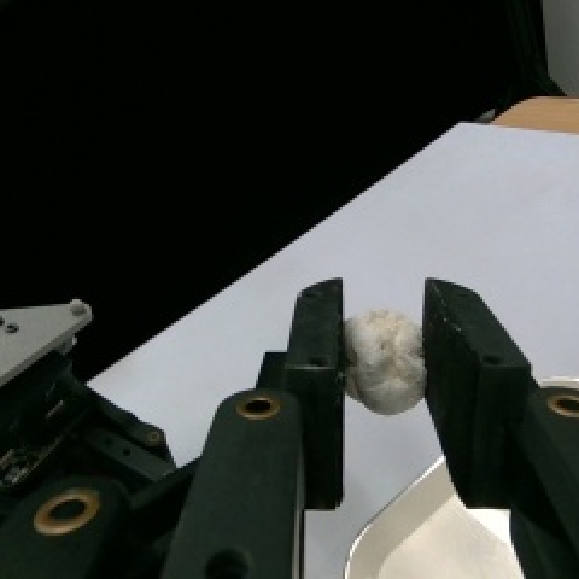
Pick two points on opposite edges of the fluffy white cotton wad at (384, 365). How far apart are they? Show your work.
Real size ≈ 1.9 cm
Edges: (384, 310), (384, 413)
Size in pixels = 413 − 310 = 103 px
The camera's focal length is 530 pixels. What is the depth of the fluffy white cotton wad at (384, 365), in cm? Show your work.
Depth = focal length × real size ÷ size in pixels = 530 × 1.9 ÷ 103 = 9.8 cm
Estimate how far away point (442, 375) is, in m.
0.085
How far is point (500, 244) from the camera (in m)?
0.390
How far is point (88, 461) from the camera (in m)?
0.196
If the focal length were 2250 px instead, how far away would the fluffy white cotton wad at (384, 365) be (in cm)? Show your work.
Depth = focal length × real size ÷ size in pixels = 2250 × 1.9 ÷ 103 = 41.5 cm
